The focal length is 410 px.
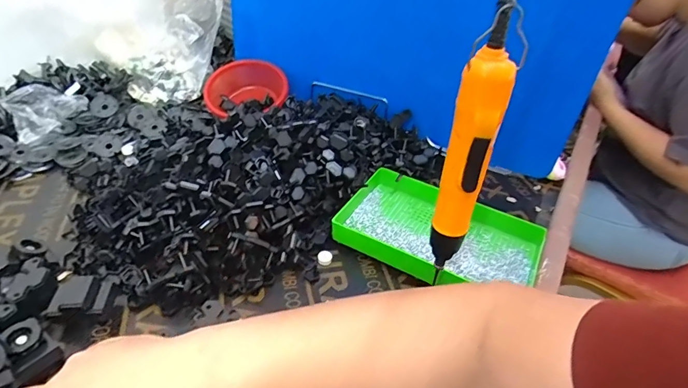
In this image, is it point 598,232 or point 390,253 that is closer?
point 390,253

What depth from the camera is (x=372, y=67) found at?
2.160 feet

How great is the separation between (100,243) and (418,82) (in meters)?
0.477

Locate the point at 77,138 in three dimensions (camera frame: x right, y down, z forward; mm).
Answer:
(-428, -90, 667)

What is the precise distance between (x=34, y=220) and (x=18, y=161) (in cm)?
13.7

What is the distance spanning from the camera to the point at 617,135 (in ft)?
3.187

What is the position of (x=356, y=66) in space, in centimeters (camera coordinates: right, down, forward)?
(2.0, -21.0, 68.1)

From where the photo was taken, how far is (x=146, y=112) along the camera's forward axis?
717mm

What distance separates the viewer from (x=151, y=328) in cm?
42.9

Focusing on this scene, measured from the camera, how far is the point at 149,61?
0.744 meters

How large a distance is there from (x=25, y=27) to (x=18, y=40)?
0.025 metres

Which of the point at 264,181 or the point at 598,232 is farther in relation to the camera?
the point at 598,232

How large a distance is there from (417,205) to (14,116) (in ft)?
2.102

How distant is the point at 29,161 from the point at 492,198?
0.704 metres

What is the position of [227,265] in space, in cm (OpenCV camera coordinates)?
(-13.5, 8.3, 48.0)

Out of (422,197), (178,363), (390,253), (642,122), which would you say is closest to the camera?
(178,363)

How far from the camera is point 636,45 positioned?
4.006 feet

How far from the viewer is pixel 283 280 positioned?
1.607 feet

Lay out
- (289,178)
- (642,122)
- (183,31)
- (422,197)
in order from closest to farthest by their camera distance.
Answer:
(289,178) → (422,197) → (183,31) → (642,122)

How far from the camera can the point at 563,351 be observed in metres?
0.274

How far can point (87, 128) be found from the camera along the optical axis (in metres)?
0.699

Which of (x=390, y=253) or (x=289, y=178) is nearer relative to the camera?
(x=390, y=253)

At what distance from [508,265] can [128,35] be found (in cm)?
81.6
